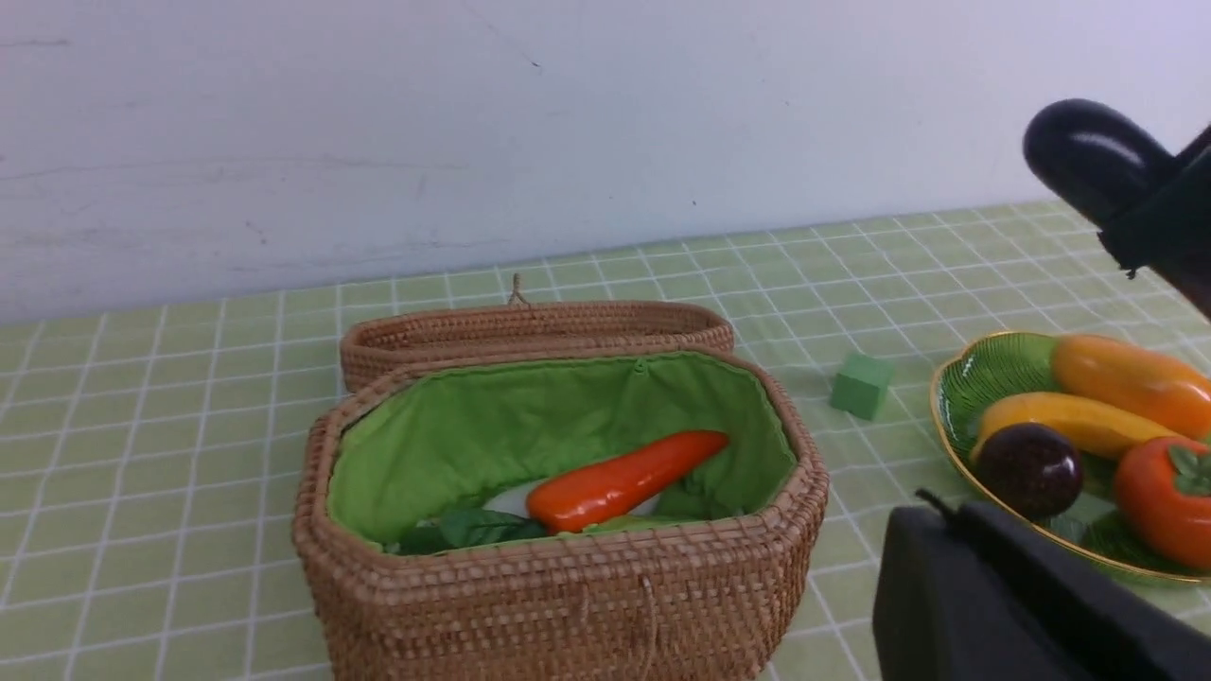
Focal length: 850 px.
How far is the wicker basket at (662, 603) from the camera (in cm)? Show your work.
Actual span ≈ 25.7 cm
Edges: (295, 511), (824, 511)
Span in the image = 824 - 295 = 529 px
Depth = focal length × actual span / span in the image = 850 × 25.7 / 529 = 41.3 cm
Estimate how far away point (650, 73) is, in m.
0.773
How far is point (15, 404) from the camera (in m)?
0.645
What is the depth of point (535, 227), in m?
0.834
